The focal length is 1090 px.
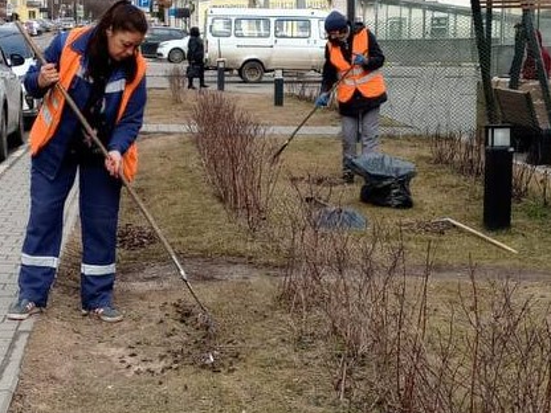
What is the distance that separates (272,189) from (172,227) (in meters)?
1.29

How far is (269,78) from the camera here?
1436 inches

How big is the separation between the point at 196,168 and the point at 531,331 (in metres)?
8.12

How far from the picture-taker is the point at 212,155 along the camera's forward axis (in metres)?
9.78

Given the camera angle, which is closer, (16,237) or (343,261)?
(343,261)

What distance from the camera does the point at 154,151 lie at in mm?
14074

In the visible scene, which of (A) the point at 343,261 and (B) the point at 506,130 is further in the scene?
(B) the point at 506,130

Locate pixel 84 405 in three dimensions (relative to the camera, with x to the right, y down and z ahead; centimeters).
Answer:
(-83, 87, 479)

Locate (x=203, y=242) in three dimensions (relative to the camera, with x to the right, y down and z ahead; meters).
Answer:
(-0.53, 0.27, 8.05)

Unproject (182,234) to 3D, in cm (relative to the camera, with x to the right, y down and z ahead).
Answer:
(-72, 22, 839)

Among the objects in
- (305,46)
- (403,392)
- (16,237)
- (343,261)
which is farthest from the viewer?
(305,46)

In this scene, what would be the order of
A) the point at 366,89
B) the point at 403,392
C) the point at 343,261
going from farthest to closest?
the point at 366,89
the point at 343,261
the point at 403,392

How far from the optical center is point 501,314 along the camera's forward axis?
4.44 m

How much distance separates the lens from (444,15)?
69.5 feet

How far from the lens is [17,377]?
5010 mm

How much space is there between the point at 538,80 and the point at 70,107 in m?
7.78

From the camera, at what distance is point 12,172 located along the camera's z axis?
12.4 meters

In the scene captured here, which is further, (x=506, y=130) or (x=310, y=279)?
(x=506, y=130)

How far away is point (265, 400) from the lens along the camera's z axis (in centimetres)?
477

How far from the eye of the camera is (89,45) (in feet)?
18.8

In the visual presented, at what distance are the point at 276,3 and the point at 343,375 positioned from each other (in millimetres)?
50808

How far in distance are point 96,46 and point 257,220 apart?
9.38 feet

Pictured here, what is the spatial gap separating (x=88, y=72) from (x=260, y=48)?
2940 cm
